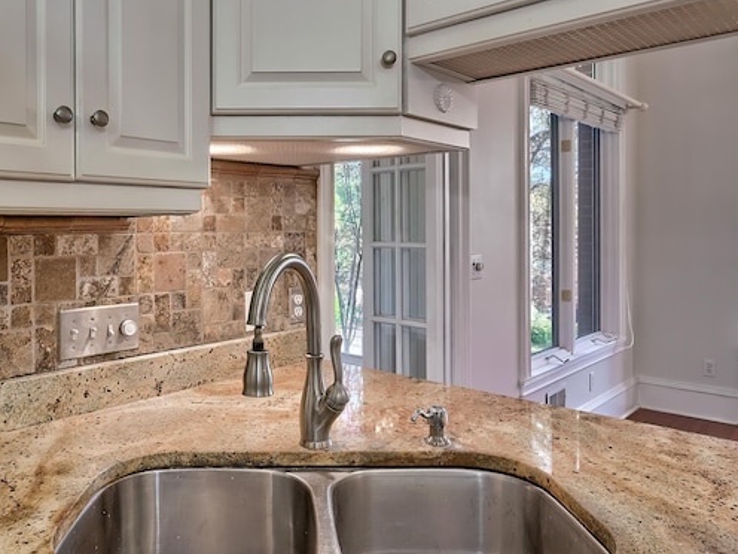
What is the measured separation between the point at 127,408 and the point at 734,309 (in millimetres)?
4039

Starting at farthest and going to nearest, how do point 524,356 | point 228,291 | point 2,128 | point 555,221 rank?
point 555,221 > point 524,356 > point 228,291 > point 2,128

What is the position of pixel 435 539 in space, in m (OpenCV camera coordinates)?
(0.13, 0.50, 1.17)

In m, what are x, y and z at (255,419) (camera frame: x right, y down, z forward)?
(-0.25, 0.32, 1.34)

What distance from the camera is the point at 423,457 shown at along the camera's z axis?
3.81 feet

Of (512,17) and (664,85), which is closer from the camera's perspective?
(512,17)

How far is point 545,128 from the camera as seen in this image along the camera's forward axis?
3649 millimetres

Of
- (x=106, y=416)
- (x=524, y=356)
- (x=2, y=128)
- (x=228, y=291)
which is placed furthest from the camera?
(x=524, y=356)

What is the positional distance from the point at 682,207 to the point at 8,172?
439cm

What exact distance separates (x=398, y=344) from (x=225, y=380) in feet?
4.58

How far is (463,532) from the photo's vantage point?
116cm

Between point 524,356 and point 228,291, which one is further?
point 524,356

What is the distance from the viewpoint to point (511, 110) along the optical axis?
3.06 m

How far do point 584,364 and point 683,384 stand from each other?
1.09m

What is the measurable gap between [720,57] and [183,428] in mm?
4297

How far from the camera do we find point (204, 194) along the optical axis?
1635 mm

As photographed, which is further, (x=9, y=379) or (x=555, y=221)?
(x=555, y=221)

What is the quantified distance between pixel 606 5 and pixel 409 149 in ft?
1.82

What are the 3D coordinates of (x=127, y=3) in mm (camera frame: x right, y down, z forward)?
(-433, -488, 1079)

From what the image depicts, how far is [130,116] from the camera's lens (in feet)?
3.56

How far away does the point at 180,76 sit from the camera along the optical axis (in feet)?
3.87

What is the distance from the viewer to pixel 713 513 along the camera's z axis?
92 centimetres

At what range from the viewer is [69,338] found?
1.33 meters
